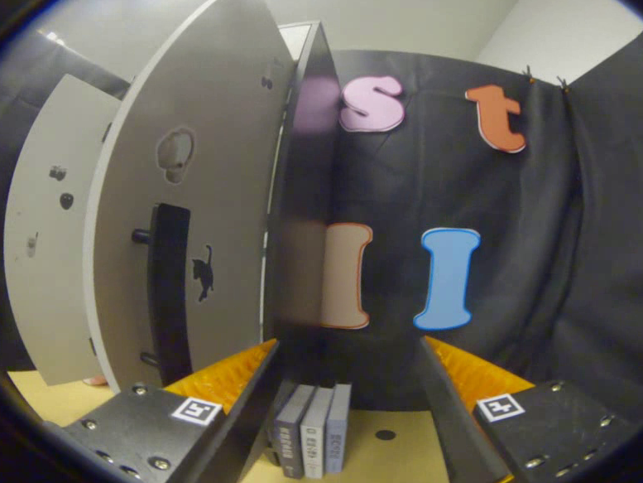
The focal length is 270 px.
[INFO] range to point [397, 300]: 660 mm
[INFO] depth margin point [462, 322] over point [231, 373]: 515 mm
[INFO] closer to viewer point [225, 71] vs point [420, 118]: point [225, 71]
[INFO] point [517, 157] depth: 564 mm
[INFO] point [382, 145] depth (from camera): 658 mm
